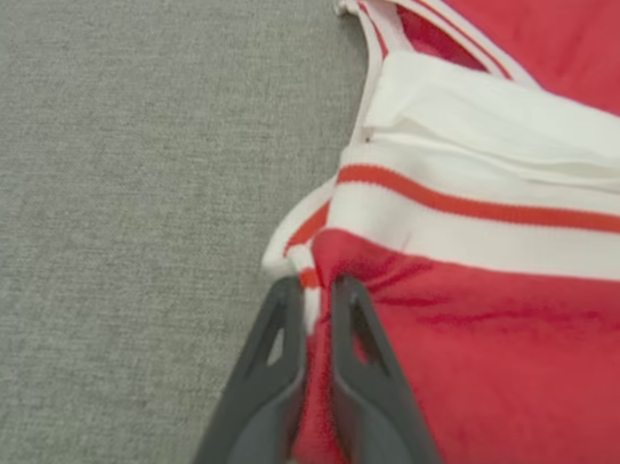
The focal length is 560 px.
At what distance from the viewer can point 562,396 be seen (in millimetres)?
108

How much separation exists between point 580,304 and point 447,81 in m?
0.071

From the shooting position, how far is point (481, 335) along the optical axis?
0.377 ft

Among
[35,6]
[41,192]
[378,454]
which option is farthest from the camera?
[35,6]

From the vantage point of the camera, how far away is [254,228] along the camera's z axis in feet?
0.499

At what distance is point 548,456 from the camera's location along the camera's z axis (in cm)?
10.4

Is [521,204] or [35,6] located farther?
[35,6]

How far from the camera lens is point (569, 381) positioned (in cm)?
11.0

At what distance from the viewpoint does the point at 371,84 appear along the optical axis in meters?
0.171

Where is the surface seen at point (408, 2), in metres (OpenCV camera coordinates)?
(0.033, -0.078, 0.195)

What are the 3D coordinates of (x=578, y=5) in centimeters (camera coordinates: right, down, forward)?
(9.7, -8.2, 20.5)

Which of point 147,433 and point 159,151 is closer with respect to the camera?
point 147,433

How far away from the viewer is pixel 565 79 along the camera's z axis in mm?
181

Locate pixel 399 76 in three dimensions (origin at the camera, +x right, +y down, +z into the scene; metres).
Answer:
(0.024, -0.042, 0.155)

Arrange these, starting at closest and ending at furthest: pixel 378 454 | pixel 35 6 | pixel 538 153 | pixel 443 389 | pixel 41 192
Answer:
1. pixel 378 454
2. pixel 443 389
3. pixel 538 153
4. pixel 41 192
5. pixel 35 6

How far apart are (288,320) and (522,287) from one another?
2.09 inches

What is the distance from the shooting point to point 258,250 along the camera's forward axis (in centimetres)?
14.8

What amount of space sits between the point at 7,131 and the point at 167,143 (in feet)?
0.185

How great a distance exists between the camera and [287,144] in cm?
17.2

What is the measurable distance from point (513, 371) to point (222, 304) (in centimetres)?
6.9

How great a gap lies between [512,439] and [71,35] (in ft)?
0.683

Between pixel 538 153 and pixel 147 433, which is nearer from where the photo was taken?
pixel 147 433
